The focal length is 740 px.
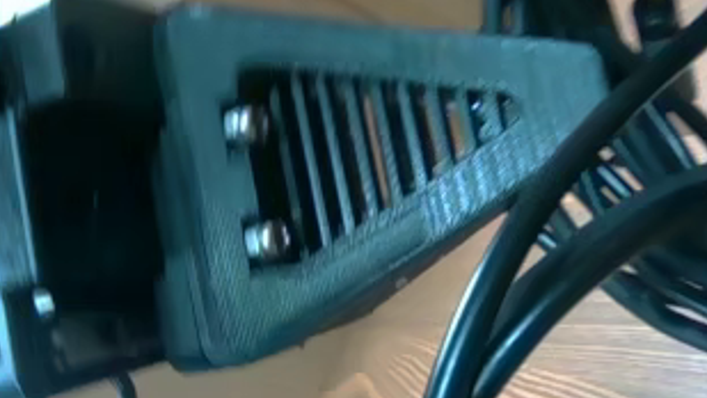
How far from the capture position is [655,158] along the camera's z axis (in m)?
0.122

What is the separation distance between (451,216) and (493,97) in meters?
0.021

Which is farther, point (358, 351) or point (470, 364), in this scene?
point (358, 351)

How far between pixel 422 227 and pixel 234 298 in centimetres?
3.4

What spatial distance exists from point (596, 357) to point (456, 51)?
33.3 cm

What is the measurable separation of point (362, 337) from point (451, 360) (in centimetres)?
81.6

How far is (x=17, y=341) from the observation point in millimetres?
118

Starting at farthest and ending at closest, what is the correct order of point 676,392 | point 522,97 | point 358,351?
1. point 358,351
2. point 676,392
3. point 522,97

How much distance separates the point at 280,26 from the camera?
0.127 m

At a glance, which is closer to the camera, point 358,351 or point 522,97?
point 522,97

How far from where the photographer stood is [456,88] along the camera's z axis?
122mm

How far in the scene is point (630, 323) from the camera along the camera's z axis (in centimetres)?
39.4

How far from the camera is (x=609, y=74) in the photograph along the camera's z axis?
117 millimetres

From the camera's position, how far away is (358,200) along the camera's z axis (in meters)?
0.128

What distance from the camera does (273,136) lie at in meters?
0.131

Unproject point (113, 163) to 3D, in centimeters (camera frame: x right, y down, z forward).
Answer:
(-4.1, -0.6, 13.1)

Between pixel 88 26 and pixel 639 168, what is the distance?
9.6cm

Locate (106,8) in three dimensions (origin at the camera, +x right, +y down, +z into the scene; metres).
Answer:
(-0.042, -0.033, 0.130)

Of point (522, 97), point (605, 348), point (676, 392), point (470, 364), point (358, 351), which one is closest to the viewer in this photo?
point (470, 364)

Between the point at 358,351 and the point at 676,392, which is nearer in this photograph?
the point at 676,392

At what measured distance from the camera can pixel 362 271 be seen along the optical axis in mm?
125

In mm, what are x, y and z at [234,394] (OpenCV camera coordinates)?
(-142, 237, 918)

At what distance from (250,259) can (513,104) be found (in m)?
0.051
